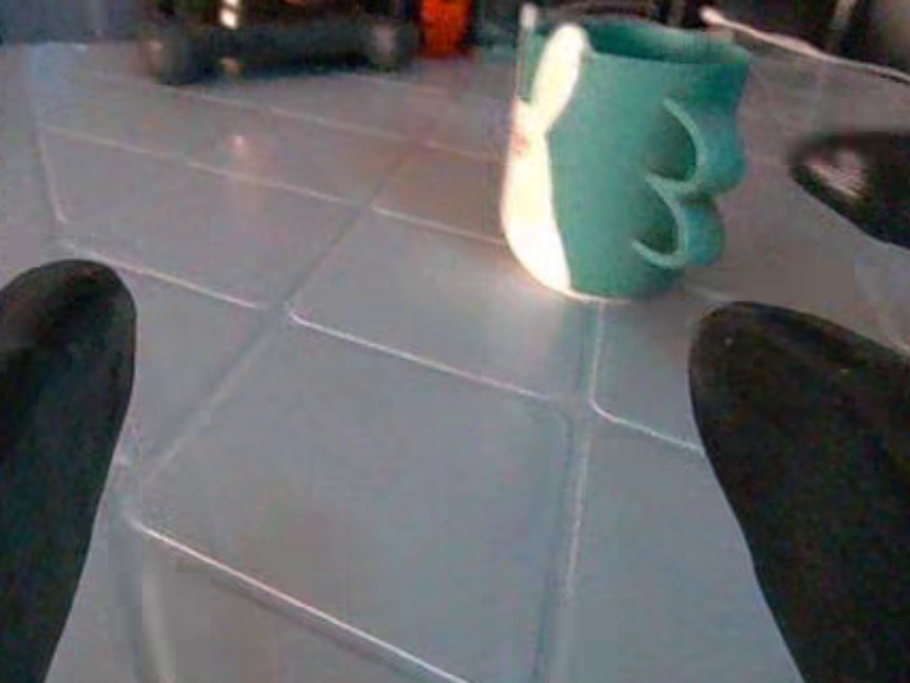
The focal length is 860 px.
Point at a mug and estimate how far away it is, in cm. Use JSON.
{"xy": [611, 151], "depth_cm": 29.6}
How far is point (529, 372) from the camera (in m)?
0.283
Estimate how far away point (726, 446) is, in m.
0.094
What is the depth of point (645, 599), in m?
0.198
